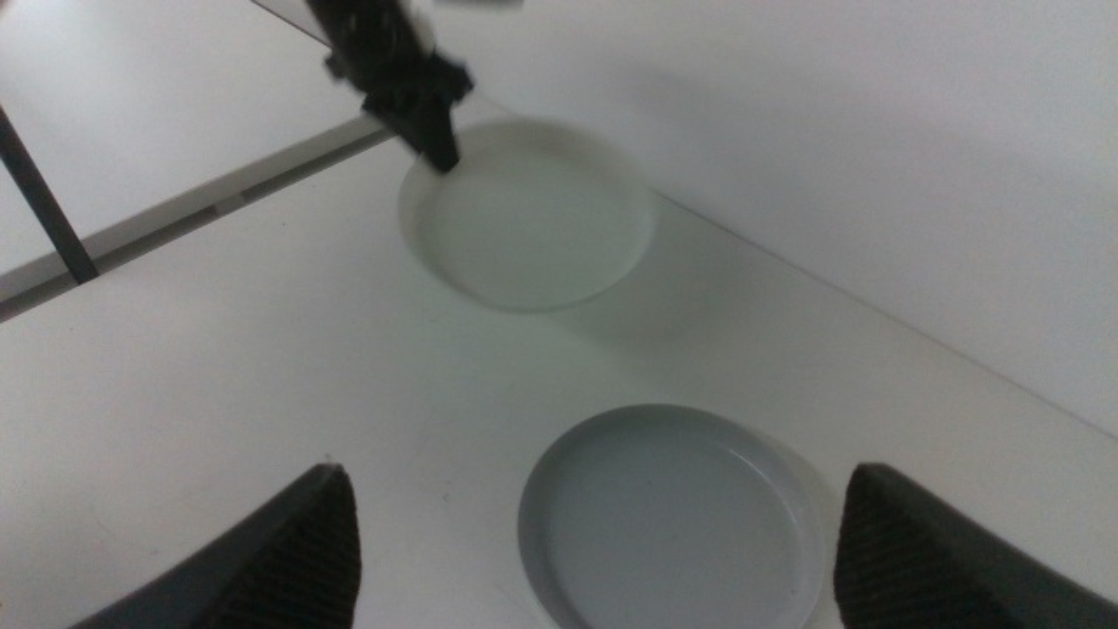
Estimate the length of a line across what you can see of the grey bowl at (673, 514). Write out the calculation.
Real span ≈ 19.8 cm
Opposite edges: (519, 516), (830, 516)
Span in the image = 830 - 519 = 311 px
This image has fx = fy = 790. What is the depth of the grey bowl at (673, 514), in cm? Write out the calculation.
Depth = focal length × real span / span in the image = 790 × 19.8 / 311 = 50.3 cm
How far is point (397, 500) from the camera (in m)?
0.518
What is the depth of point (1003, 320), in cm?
56.5
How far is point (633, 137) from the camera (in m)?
0.757
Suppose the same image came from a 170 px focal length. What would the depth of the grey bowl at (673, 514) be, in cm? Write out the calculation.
Depth = focal length × real span / span in the image = 170 × 19.8 / 311 = 10.8 cm
